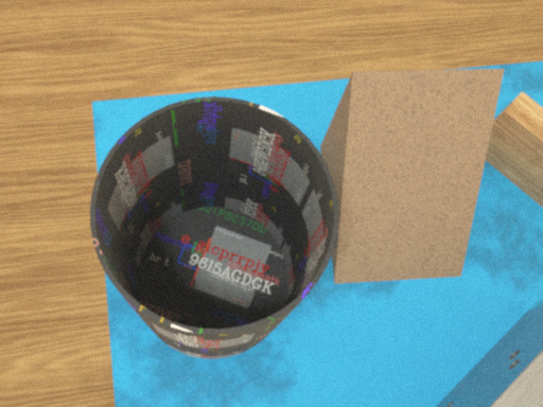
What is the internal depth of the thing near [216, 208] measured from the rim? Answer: 16.6 centimetres.
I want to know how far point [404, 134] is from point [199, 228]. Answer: 15.6 centimetres.
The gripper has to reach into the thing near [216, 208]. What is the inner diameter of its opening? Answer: 10.6 centimetres.
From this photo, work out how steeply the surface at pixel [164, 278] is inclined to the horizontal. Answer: 0°.
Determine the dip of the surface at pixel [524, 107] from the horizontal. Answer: 0°.
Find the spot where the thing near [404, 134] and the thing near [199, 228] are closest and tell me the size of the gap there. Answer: 3.2 centimetres.
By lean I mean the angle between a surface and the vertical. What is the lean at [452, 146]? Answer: 43°.
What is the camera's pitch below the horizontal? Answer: 72°.
